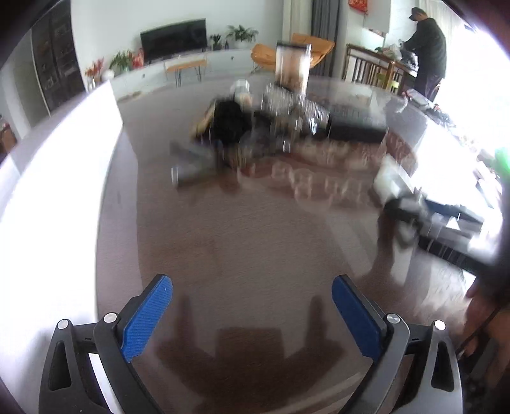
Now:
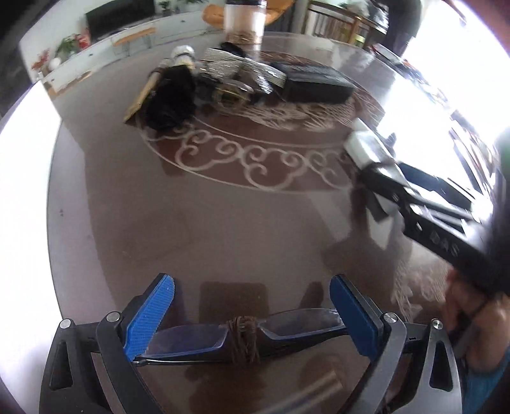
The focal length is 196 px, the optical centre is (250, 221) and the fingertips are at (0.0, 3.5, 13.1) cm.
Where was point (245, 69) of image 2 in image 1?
[297, 111]
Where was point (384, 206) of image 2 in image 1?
[405, 238]
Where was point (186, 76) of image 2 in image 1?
[245, 109]
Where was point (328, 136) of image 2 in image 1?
[363, 173]
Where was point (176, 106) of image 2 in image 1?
[235, 135]
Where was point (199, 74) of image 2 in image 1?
[256, 110]
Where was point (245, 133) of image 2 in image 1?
[296, 163]
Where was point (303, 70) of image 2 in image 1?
[345, 115]
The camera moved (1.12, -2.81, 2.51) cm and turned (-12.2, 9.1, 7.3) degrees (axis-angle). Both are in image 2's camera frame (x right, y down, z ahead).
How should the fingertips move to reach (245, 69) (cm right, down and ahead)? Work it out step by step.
In image 1: (297, 111)
Lens distortion: too large to triangulate
Depth by eye: about 15.5 cm
Right of the camera: about -0.5 cm
Down from the camera: about -15.5 cm
Offset = (right, down, depth) - fingertips = (-0.5, -15.5, 15.5) - (0.0, 3.5, 13.1) = (-0.5, -19.0, 2.4) cm
Would closing now pinch that exact spot? no
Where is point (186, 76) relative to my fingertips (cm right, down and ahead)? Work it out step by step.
In image 1: (245, 109)
Lens distortion: too large to triangulate
Depth by eye: about 13.8 cm
Right of the camera: about -5.9 cm
Down from the camera: about -13.5 cm
Offset = (right, down, depth) - fingertips = (-5.9, -13.5, 13.8) - (0.0, 3.5, 13.1) = (-5.9, -17.0, 0.7) cm
Would closing now pinch that exact spot? no
